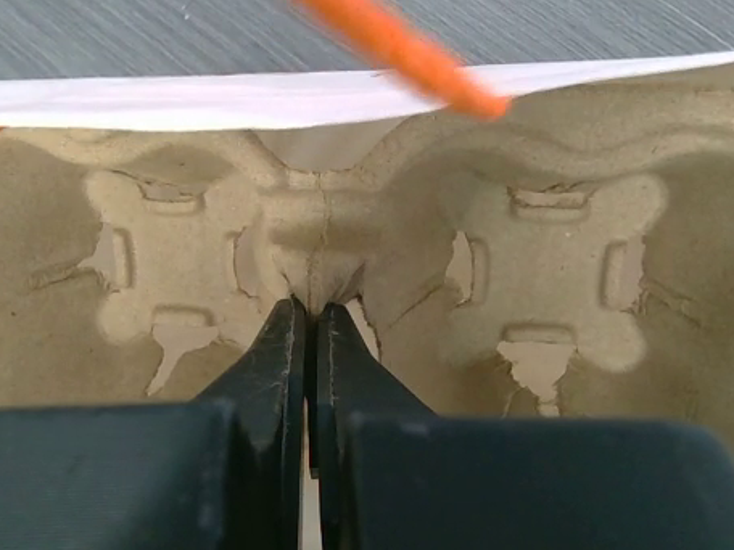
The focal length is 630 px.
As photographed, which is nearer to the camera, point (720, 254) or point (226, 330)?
point (720, 254)

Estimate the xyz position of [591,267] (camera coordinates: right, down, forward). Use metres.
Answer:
(0.059, -0.002, 0.171)

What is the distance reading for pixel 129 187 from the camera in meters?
0.168

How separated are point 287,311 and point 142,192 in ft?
0.223

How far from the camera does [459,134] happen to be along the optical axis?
0.465 ft

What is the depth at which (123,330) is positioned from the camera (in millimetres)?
184

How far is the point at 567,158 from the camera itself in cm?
14.9

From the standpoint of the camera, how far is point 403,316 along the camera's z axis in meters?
0.164

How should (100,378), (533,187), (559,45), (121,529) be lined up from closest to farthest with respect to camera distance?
(121,529) < (533,187) < (100,378) < (559,45)

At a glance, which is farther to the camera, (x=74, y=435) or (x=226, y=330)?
(x=226, y=330)

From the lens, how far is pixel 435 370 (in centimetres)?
17.3

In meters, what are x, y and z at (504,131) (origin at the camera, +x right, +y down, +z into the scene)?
(0.031, -0.033, 0.144)

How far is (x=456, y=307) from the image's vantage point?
0.175 m

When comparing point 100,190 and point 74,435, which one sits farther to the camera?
point 100,190

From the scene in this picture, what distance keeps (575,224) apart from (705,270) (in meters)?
0.032

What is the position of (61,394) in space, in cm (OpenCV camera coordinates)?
(-8.8, 3.4, 17.7)

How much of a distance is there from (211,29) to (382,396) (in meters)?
0.345

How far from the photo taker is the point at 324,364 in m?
0.104

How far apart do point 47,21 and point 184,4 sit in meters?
0.088

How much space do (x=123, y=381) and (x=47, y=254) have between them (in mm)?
44

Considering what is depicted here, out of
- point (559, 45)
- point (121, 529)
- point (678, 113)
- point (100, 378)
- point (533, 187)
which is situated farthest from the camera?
point (559, 45)

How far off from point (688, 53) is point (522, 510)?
41.3 cm

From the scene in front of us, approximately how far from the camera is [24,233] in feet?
0.536
